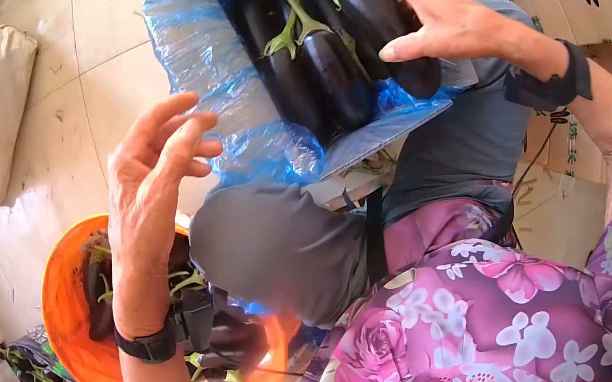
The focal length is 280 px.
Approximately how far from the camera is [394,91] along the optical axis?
337mm

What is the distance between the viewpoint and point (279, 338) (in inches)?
16.95

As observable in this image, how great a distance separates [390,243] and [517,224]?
2.657 ft

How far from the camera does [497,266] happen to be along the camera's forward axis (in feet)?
0.671

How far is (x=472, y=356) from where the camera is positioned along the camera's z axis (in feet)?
0.536

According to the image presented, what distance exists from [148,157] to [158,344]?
0.164 meters

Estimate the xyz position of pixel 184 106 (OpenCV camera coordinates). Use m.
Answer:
(-0.098, -0.069, 0.208)

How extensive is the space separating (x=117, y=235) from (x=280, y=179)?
0.204 metres

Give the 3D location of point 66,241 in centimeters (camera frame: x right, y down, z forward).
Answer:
(-49.4, 11.8, 43.0)

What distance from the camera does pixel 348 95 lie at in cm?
36.4

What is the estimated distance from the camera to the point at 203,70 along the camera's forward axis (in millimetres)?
308

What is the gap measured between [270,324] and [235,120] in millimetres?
332

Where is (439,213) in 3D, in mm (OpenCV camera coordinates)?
(175, 32, 340)

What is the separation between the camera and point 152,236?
175 millimetres

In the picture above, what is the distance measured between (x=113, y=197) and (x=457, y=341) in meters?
0.290

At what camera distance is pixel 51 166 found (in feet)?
1.955

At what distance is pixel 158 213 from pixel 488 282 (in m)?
0.274

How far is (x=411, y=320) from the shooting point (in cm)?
22.7
